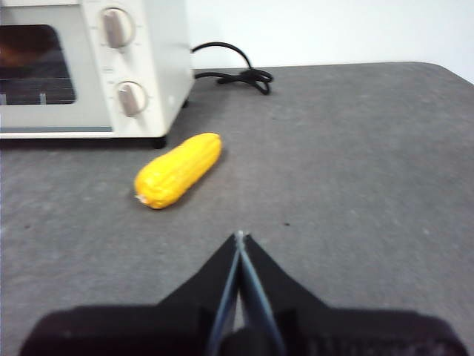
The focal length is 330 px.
width of the corn cob, in metres? Format: JSON
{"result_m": 0.043}
depth of the corn cob
Use metres. Format: JSON
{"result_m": 0.334}
